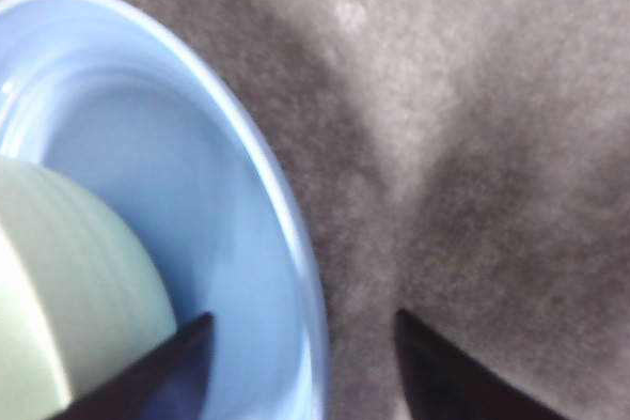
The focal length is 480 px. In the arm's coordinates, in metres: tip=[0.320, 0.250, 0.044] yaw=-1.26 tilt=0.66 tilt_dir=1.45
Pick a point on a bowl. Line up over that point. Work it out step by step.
Bowl: pixel (27, 286)
Spot straight below the gripper: (306, 326)
Error right in the picture ≈ -0.034 m
Error up in the picture ≈ 0.016 m
Picture right, in the arm's axes = (cos(yaw), sin(yaw)) = (cos(-1.26), sin(-1.26)) = (0.306, -0.952)
Picture up, in the arm's axes = (-sin(yaw), cos(yaw)) = (0.952, 0.306)
Move = error right × picture right + error up × picture up = -0.034 × (0.306, -0.952) + 0.016 × (0.952, 0.306) = (0.005, 0.037) m
New position = tip + move = (0.320, 0.250) + (0.005, 0.037) = (0.325, 0.287) m
Distance to move = √(0.005² + 0.037²) = 0.037 m
Lined up already (within 0.02 m)? 0.037 ≥ 0.02, so no
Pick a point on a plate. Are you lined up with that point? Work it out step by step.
Plate: pixel (164, 169)
Spot straight below the gripper: (306, 326)
Error right in the picture ≈ -0.058 m
Error up in the picture ≈ 0.039 m
Picture right, in the arm's axes = (cos(yaw), sin(yaw)) = (cos(-1.26), sin(-1.26)) = (0.306, -0.952)
Picture up, in the arm's axes = (-sin(yaw), cos(yaw)) = (0.952, 0.306)
Move = error right × picture right + error up × picture up = -0.058 × (0.306, -0.952) + 0.039 × (0.952, 0.306) = (0.019, 0.067) m
New position = tip + move = (0.320, 0.250) + (0.019, 0.067) = (0.339, 0.317) m
Distance to move = √(0.019² + 0.067²) = 0.070 m
Lined up (within 0.02 m)? 0.070 ≥ 0.02, so no
